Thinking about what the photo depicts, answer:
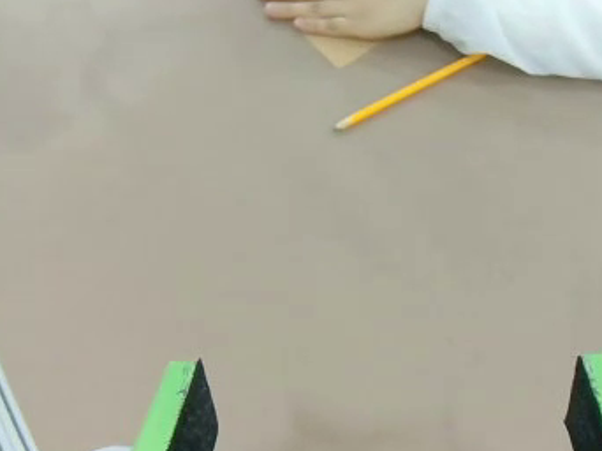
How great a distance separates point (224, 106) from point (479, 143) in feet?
0.723

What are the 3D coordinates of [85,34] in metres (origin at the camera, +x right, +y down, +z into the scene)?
(-0.219, -0.184, 0.595)

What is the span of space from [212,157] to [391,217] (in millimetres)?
156

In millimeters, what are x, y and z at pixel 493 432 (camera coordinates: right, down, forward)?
(133, 149, 426)

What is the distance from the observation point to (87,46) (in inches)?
23.17

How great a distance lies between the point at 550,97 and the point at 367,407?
0.310 meters

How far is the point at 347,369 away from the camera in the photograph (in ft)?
1.488

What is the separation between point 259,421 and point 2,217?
0.932 feet

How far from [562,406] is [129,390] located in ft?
1.044

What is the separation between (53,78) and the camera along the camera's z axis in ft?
1.890

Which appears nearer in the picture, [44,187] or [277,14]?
[44,187]

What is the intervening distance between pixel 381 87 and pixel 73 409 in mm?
366

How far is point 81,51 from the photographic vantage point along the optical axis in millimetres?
585

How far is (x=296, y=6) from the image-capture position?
56.1 cm

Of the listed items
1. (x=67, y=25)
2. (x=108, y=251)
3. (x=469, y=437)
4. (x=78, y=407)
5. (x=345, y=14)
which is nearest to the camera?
(x=469, y=437)

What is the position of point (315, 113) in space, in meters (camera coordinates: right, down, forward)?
(0.012, -0.094, 0.537)

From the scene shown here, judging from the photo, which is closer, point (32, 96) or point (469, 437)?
point (469, 437)

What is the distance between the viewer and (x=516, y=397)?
434 millimetres

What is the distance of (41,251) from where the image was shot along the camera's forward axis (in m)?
0.508

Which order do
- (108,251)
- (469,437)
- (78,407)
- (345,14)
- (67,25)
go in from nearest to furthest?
(469,437), (78,407), (108,251), (345,14), (67,25)

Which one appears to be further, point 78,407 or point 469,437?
point 78,407

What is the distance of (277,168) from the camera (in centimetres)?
52.0

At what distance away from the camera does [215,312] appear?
0.477m
